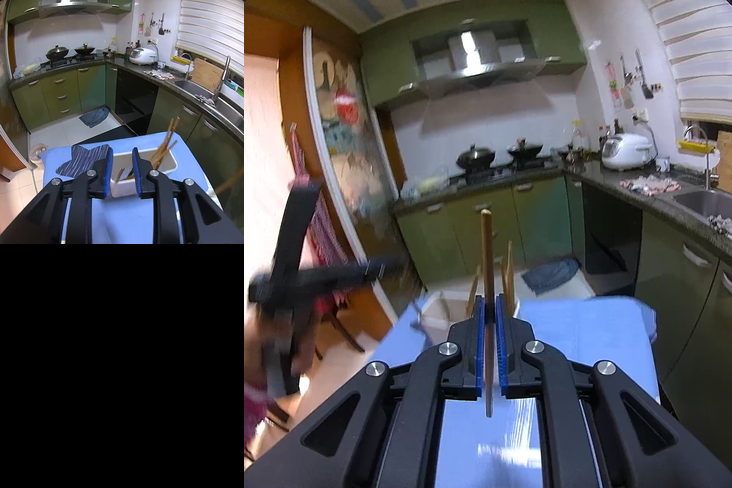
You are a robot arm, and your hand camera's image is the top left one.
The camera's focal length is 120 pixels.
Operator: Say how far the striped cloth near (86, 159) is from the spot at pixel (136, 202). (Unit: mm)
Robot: 223
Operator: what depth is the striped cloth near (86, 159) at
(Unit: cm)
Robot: 38.1
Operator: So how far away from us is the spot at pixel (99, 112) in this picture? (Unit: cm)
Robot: 177.5
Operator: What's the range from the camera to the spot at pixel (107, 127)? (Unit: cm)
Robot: 157.1
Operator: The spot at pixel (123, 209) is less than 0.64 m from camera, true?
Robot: Yes.
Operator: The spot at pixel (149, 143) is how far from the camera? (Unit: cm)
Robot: 46.0
